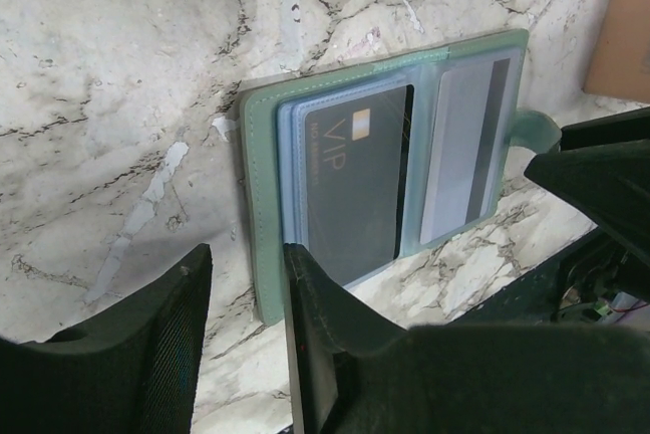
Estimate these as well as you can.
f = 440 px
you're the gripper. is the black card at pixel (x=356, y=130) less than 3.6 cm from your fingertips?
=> no
